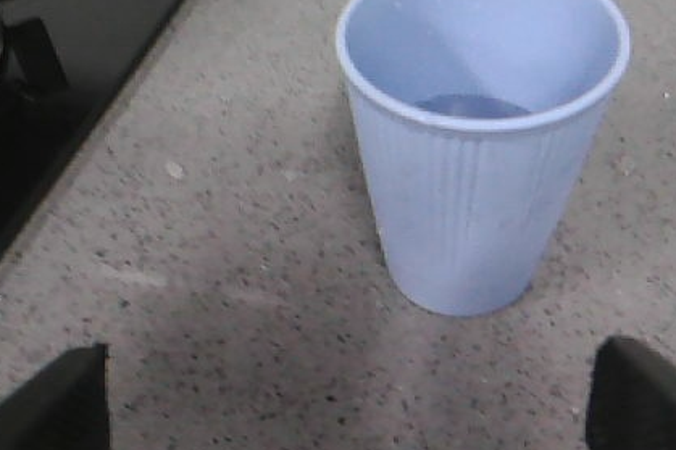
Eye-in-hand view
What would it take, sideways and vertically, for the arm to point at the pale blue ribbed cup? Give it in centimetres.
=> Right: 3.4 centimetres, up: 0.6 centimetres
How far back from the lens is the pale blue ribbed cup? Give it in centimetres.
=> Approximately 20.8 centimetres
